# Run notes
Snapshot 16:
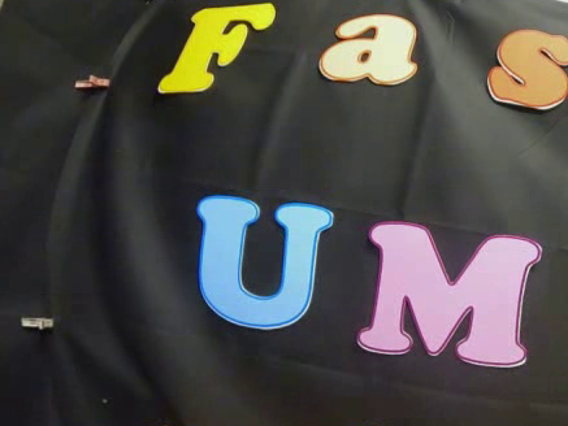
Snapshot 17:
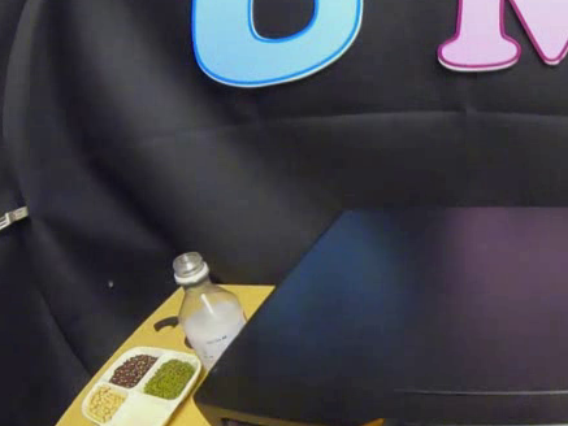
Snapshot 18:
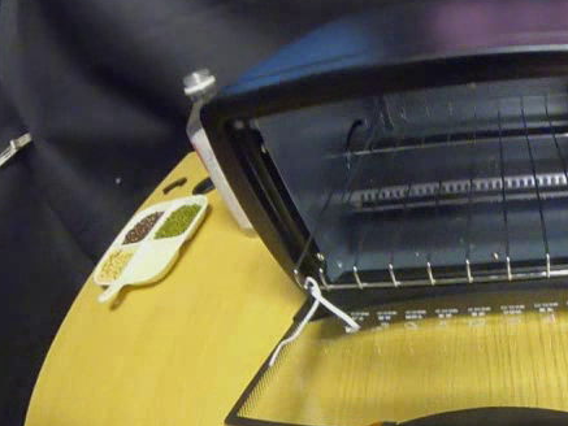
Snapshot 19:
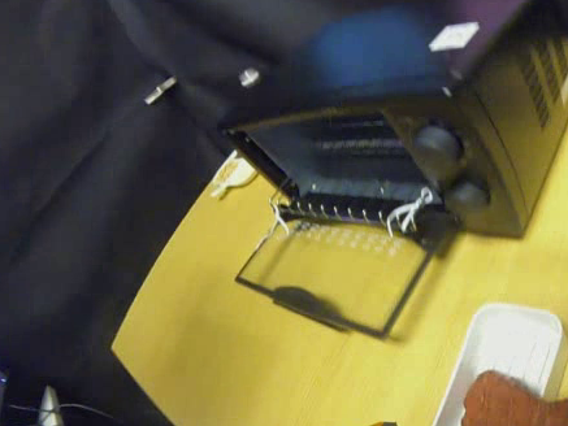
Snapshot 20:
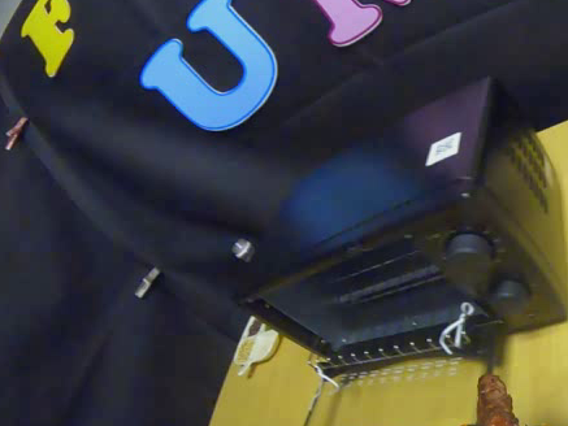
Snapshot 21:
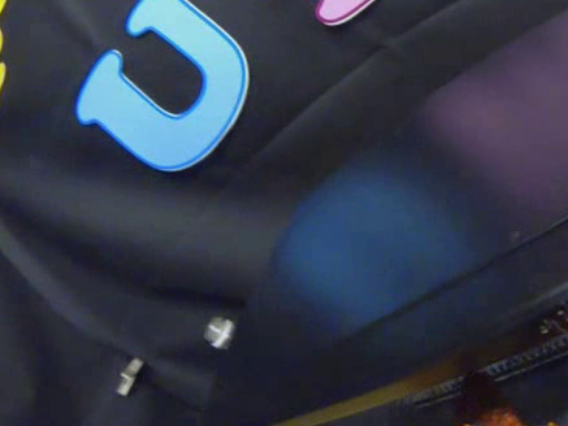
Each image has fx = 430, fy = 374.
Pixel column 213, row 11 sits 57.6 cm from the camera.
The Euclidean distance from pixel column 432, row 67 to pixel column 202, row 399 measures 92.8 cm.
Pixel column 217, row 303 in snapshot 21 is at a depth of 87.2 cm.
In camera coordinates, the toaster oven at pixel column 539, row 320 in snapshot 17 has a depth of 15.3 cm.
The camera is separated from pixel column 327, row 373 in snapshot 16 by 85.1 cm.
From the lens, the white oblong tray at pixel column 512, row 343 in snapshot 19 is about 25.6 cm away.
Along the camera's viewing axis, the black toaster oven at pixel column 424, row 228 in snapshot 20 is 29.6 cm out.
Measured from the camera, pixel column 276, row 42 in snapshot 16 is 103.6 cm away.
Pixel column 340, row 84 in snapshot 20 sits 80.8 cm from the camera.
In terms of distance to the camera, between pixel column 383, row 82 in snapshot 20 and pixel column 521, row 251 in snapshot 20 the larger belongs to pixel column 383, row 82 in snapshot 20.
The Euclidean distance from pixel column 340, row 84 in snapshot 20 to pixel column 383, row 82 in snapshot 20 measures 8.9 cm.
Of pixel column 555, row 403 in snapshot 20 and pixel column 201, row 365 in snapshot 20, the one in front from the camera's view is pixel column 555, row 403 in snapshot 20.
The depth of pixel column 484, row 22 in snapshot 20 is 60.7 cm.
